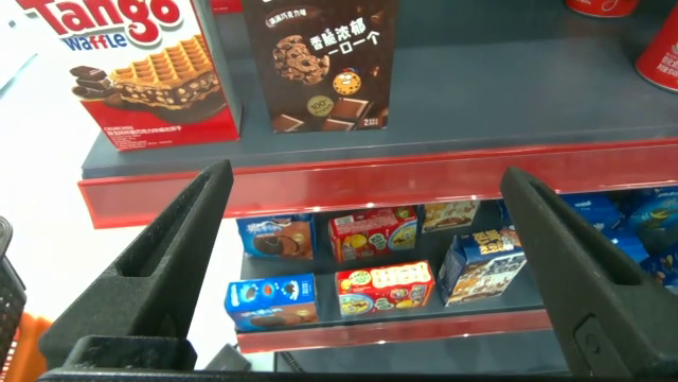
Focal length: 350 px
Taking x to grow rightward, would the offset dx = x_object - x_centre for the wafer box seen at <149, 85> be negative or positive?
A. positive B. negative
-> B. negative
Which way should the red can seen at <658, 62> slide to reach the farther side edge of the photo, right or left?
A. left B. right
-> A. left
